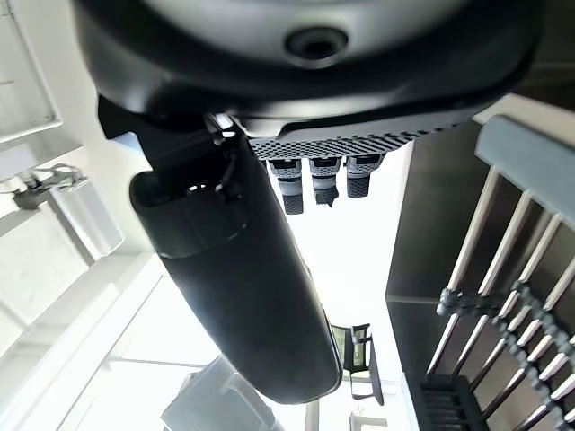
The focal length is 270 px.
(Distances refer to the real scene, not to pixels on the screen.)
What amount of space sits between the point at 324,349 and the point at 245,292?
0.035m

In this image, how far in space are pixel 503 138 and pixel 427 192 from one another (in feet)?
0.709

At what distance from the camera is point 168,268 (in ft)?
0.209

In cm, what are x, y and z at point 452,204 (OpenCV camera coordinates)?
(22.5, -2.8, 36.9)

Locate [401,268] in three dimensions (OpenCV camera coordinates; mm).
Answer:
(193, 73, 456)

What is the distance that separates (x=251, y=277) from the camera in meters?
0.065

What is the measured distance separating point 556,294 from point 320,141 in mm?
249

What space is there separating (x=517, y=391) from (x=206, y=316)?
0.328 m

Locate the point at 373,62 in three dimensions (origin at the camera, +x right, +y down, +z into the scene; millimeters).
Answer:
(14, -26, 44)

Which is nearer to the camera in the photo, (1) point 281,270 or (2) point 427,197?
(1) point 281,270

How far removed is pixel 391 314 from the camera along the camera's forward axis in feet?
1.498

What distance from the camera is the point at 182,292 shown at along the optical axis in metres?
0.068

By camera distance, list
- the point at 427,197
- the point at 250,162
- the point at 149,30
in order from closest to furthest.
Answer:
the point at 149,30 → the point at 250,162 → the point at 427,197

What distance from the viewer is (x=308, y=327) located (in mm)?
75

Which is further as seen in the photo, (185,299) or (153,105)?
(185,299)

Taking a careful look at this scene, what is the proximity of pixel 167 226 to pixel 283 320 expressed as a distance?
0.123 feet

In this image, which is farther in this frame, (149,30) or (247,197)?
(247,197)

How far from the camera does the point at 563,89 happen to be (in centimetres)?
16.7

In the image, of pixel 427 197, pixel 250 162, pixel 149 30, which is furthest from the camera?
pixel 427 197

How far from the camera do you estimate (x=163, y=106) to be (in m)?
0.048

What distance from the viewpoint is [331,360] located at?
88 mm

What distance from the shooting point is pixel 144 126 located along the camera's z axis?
5.1cm

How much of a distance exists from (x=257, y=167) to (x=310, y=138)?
0.060ft
